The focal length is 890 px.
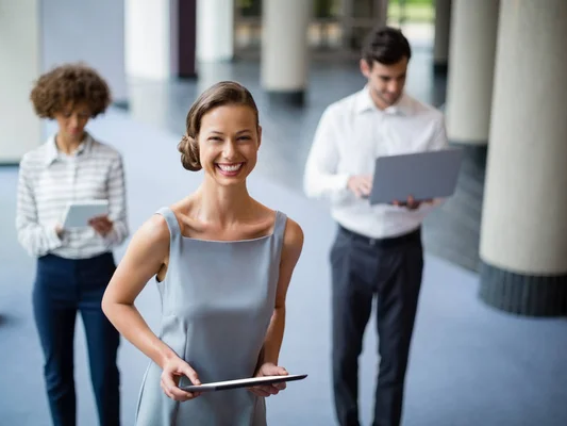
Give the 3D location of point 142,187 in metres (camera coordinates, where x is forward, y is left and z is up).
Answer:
(10.64, 1.70, 0.30)

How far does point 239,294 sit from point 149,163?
9.95 metres

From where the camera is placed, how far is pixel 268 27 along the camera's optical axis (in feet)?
57.4

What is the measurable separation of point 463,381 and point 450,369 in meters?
0.20

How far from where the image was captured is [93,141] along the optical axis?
4058mm

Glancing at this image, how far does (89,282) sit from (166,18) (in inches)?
718

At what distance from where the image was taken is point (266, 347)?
2556 millimetres

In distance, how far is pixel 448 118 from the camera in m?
14.2

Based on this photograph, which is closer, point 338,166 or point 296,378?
point 296,378

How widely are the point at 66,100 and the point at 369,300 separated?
1740mm

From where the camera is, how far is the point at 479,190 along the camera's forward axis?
1117cm

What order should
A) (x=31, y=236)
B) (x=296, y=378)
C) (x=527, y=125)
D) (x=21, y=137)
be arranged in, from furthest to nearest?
(x=21, y=137), (x=527, y=125), (x=31, y=236), (x=296, y=378)

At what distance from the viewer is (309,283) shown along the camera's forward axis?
291 inches

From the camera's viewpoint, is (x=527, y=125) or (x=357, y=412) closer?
(x=357, y=412)

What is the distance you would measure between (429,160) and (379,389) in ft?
3.82

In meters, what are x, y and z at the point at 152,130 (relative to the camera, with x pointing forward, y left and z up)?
(14.85, 2.19, 1.38)

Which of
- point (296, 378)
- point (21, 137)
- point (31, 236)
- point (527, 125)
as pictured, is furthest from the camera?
point (21, 137)

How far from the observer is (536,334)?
6.41 metres

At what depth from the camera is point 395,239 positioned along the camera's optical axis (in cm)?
428

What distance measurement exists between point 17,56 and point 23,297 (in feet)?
17.8

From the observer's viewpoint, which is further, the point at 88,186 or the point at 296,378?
the point at 88,186

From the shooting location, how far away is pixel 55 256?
398 cm

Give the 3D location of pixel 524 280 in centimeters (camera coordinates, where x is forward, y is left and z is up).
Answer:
(672, -182, -51)
